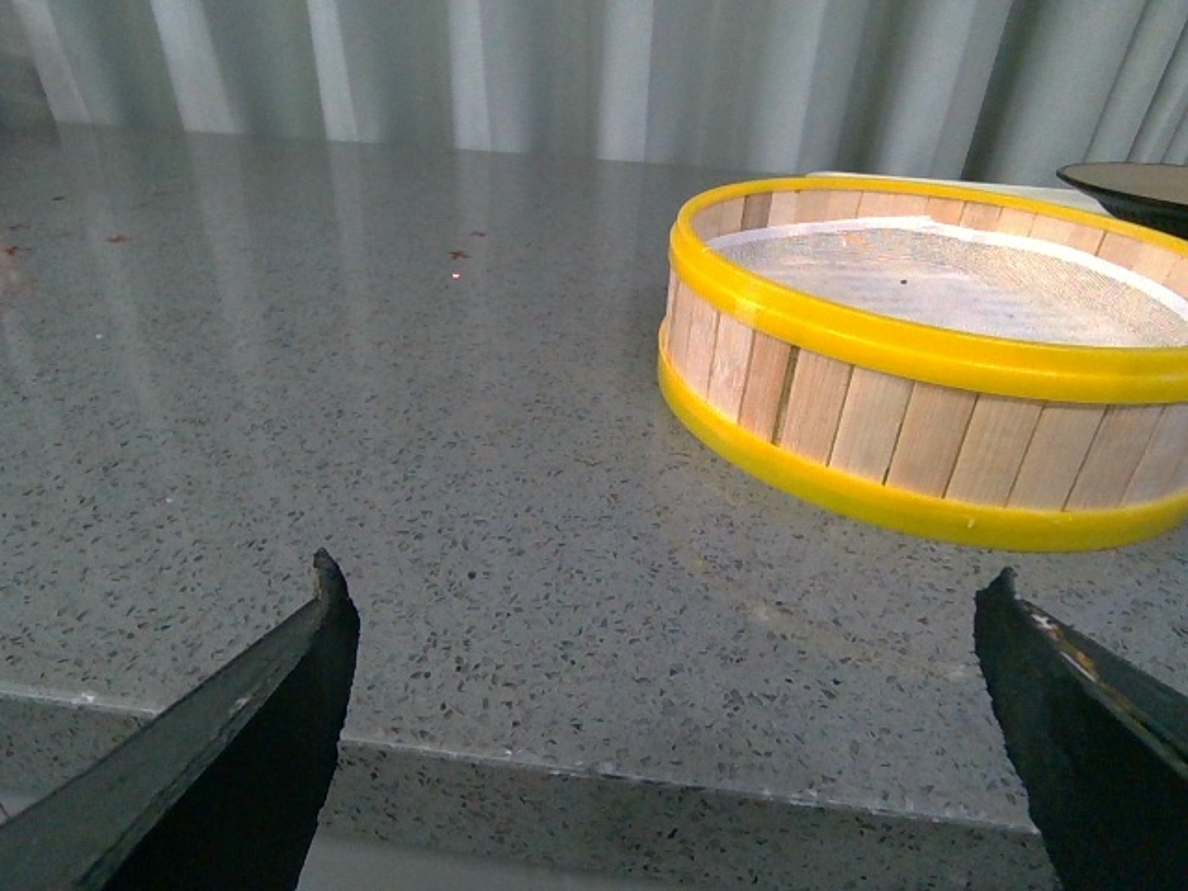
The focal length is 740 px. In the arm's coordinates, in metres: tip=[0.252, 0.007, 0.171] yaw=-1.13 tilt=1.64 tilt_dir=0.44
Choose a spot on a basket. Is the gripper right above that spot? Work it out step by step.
Basket: pixel (1036, 437)
Spot straight below the gripper: below the picture
Error right in the picture ≈ 0.119 m
Error up in the picture ≈ 0.109 m
Picture right, in the arm's axes = (cos(yaw), sin(yaw)) = (cos(-1.13), sin(-1.13)) = (0.427, -0.904)
Picture up, in the arm's axes = (-sin(yaw), cos(yaw)) = (0.904, 0.427)
Move = error right * picture right + error up * picture up = 0.119 * (0.427, -0.904) + 0.109 * (0.904, 0.427) = (0.149, -0.061) m
Target = tip + move = (0.252, 0.007) + (0.149, -0.061) = (0.401, -0.054) m
Distance to move = sqrt(0.149^2 + (-0.061)^2) = 0.161 m
Lined up (within 0.02 m)? 0.161 >= 0.02, so no
